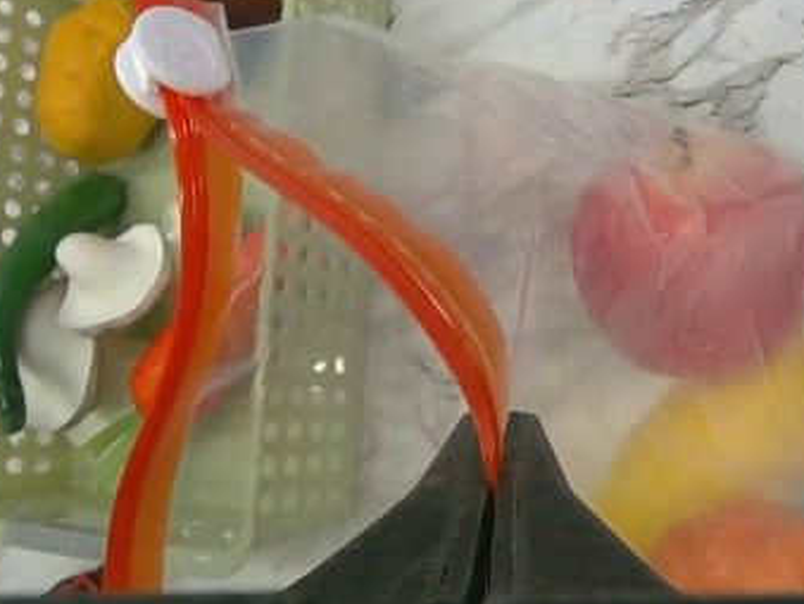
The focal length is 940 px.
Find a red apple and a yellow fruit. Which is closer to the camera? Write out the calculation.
Red apple: pixel (717, 274), depth: about 34.0 cm
Yellow fruit: pixel (89, 120), depth: about 46.8 cm
Depths: 34.0 < 46.8
Closer to the camera: red apple
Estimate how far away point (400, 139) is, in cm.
43.1
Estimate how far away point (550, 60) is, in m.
0.42
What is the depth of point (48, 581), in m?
0.52
